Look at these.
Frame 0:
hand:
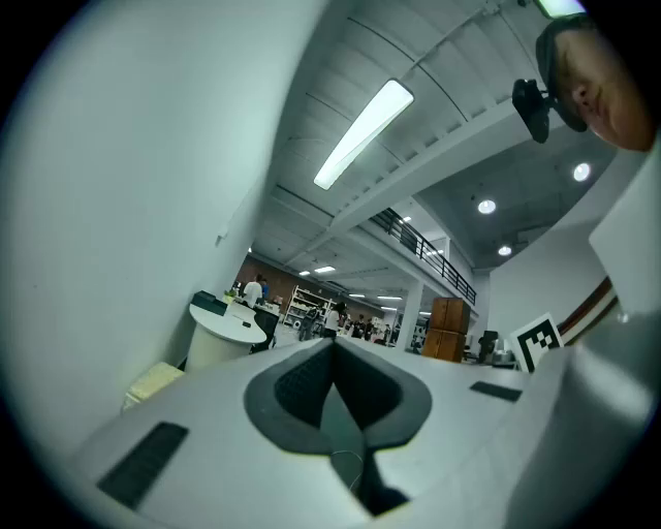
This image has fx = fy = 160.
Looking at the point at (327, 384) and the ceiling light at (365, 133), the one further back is the ceiling light at (365, 133).
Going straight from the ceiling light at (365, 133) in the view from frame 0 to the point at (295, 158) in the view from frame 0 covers 111 cm.
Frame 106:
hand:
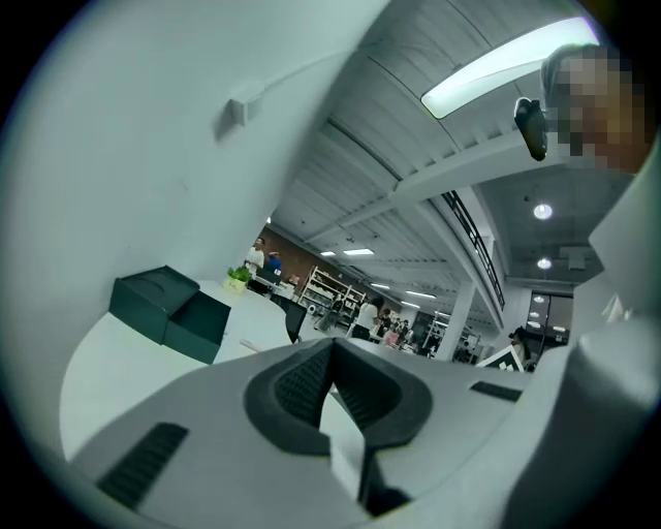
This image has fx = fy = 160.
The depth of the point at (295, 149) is 110 cm.
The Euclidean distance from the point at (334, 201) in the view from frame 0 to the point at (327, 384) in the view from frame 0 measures 241 cm.
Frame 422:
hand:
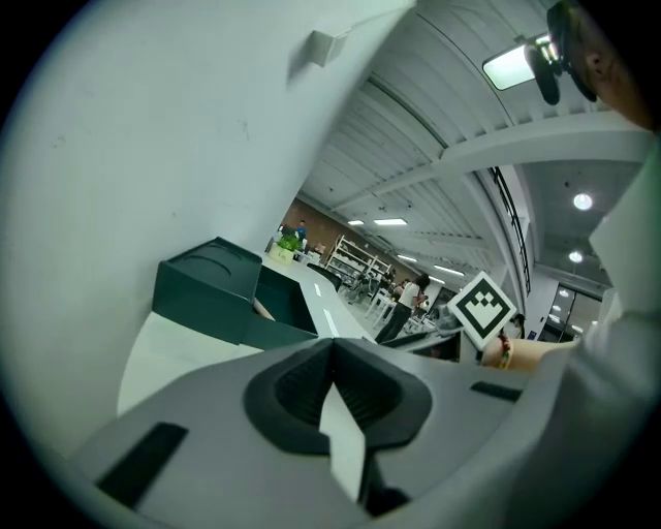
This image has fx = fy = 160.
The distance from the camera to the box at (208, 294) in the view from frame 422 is 17 cm.
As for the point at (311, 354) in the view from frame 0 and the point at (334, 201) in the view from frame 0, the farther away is the point at (334, 201) in the view from frame 0.
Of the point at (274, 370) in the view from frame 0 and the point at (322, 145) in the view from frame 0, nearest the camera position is the point at (274, 370) in the view from frame 0.
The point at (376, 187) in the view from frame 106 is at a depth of 203 cm.
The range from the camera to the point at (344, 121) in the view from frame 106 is 129 cm.
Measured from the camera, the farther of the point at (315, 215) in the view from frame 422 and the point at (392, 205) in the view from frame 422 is the point at (315, 215) in the view from frame 422.
